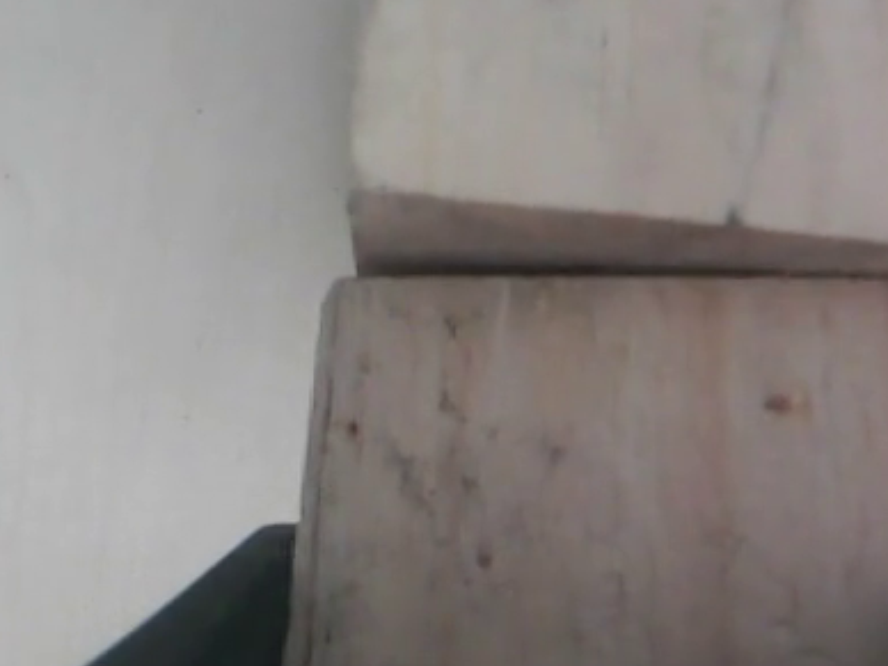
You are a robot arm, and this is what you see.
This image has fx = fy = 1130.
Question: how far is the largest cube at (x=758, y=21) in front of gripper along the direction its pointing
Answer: Roughly 1.1 centimeters.

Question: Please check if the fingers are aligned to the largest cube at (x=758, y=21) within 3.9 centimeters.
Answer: no

